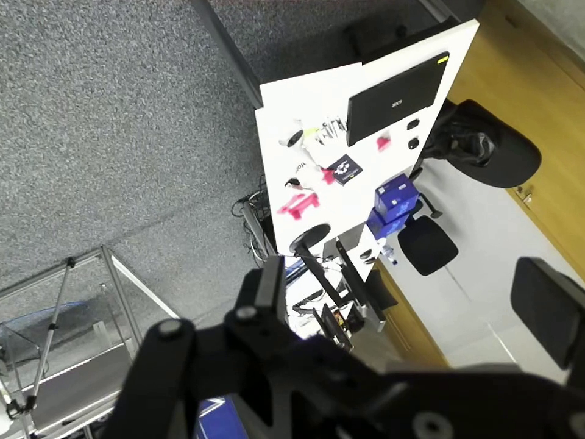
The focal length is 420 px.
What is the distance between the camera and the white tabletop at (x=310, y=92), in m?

1.136 meters

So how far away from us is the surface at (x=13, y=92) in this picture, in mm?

1539 millimeters

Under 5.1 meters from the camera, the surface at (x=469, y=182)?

yes

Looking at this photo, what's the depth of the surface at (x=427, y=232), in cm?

372.3 centimeters

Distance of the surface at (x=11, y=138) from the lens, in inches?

66.5 inches

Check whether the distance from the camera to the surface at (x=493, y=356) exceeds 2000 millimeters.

yes

